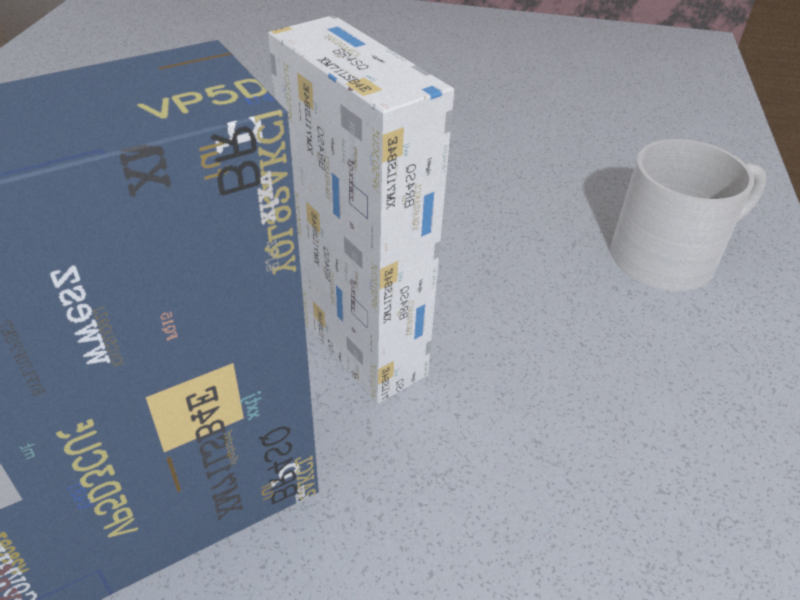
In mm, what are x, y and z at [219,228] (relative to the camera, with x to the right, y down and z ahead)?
(-60, -24, 239)

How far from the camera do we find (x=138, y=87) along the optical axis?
0.23 meters

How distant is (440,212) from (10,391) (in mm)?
203

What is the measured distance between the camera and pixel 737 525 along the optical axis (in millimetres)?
372

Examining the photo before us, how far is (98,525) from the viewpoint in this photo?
0.980 feet

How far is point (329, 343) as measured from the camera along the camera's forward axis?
1.458 feet

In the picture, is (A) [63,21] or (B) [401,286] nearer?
(B) [401,286]

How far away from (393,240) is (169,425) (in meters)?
0.13

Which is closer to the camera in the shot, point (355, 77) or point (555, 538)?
point (355, 77)

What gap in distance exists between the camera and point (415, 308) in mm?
388

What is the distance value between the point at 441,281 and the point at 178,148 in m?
0.31

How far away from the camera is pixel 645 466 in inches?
15.60

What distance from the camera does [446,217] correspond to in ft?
1.83

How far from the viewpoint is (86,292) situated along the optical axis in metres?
0.23

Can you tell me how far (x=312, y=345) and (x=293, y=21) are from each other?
20.02 inches

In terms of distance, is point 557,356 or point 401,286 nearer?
point 401,286

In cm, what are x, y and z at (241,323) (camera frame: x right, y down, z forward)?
(-6.0, 0.9, 27.1)
